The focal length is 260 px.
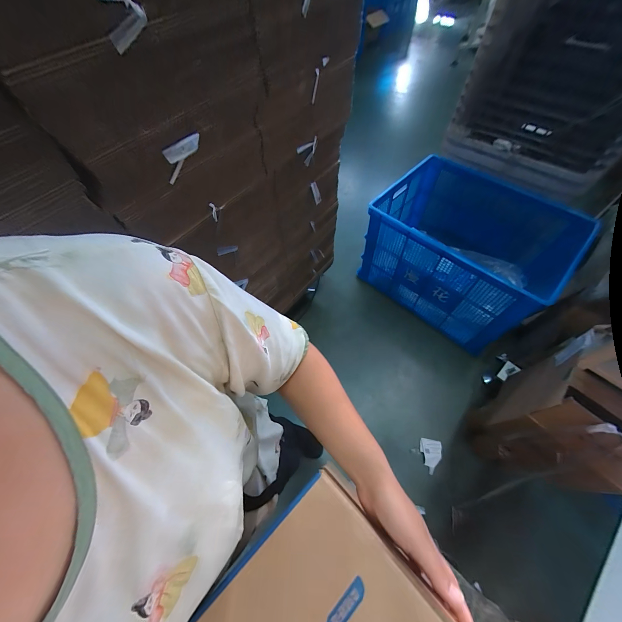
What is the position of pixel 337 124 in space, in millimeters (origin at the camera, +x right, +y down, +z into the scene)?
(81, -565, 793)

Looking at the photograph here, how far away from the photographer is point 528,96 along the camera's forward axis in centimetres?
98.8

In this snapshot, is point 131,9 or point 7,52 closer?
point 7,52

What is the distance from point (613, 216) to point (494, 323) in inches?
21.61

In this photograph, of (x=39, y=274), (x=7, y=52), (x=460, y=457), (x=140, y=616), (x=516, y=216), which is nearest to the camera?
(x=39, y=274)

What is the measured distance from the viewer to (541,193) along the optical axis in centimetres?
119.4

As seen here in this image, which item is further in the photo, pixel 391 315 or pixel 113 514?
pixel 391 315

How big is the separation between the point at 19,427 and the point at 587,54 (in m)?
1.520

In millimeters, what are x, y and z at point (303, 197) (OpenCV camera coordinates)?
(-24, -383, 878)

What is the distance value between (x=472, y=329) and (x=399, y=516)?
3.865 feet

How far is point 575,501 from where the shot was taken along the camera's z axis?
31.15 inches

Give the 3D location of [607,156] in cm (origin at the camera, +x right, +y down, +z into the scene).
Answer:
(114.0, -59.4, 100.5)

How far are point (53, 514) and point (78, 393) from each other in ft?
0.176

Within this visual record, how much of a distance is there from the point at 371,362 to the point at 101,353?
1.279 meters

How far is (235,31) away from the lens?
427 mm

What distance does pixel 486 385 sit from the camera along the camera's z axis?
124.0 cm

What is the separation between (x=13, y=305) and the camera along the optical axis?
4.76 inches

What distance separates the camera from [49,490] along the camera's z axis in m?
0.119

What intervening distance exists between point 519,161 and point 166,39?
1450 millimetres

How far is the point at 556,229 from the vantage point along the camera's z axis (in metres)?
1.211

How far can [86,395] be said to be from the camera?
13.3 cm

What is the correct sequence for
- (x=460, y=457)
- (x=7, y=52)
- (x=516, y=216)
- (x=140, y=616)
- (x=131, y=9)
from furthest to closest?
1. (x=516, y=216)
2. (x=460, y=457)
3. (x=131, y=9)
4. (x=7, y=52)
5. (x=140, y=616)
